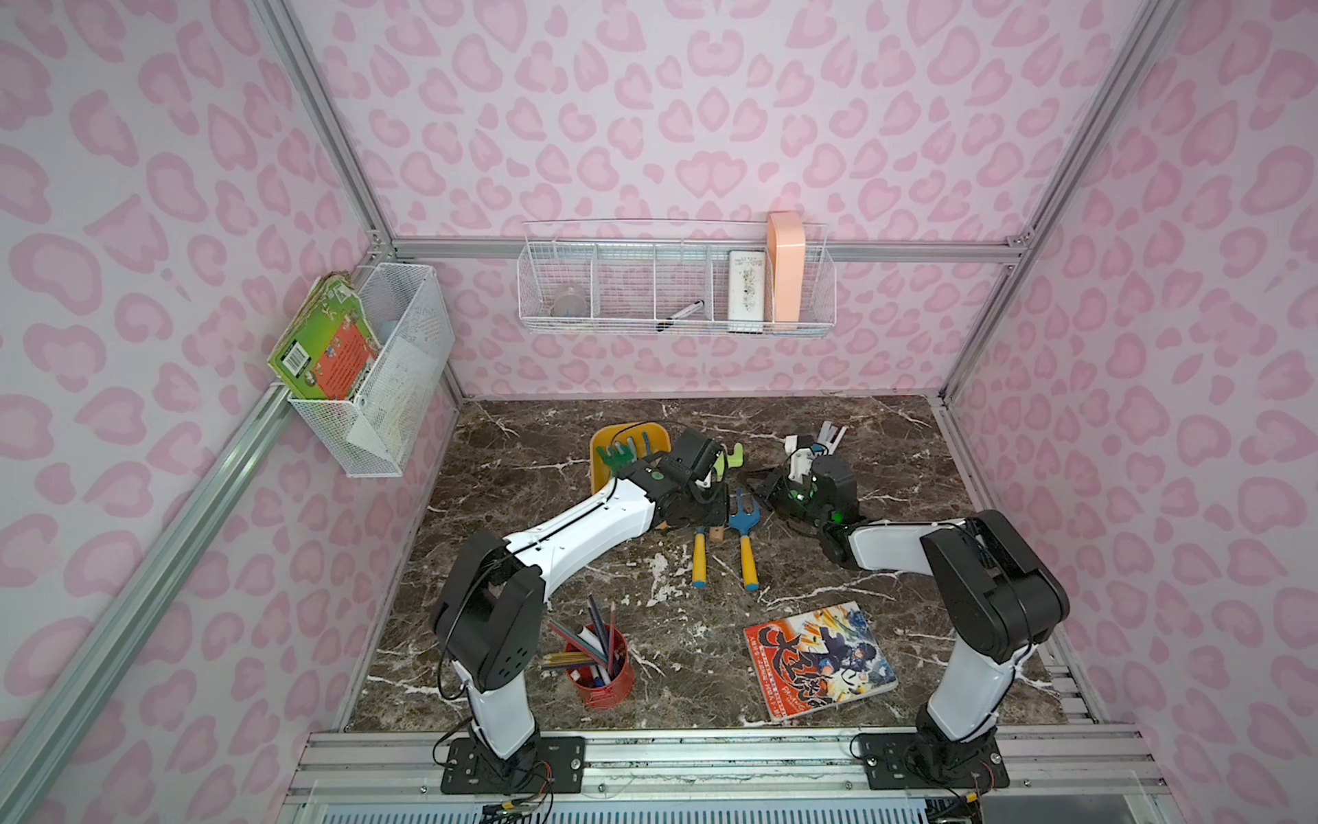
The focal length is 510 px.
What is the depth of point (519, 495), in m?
1.065
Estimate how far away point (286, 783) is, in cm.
73.5
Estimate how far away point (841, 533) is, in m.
0.739
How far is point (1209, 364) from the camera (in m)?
0.675
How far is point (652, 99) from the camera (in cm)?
81.2
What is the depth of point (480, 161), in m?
0.870
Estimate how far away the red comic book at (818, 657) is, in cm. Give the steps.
Edge pixels: (755, 675), (880, 639)
Real span ≈ 22.0 cm
Span in the image = √((880 - 755)² + (675 - 639)²) = 130 px
Depth = focal length × real span / span in the image = 510 × 22.0 / 130 = 86.3 cm
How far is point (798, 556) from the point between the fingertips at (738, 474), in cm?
19.8
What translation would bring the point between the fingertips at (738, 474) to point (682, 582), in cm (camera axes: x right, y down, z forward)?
-10.3, 19.7, -0.3
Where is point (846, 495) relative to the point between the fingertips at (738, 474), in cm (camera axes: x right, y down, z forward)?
13.6, 1.8, -18.5
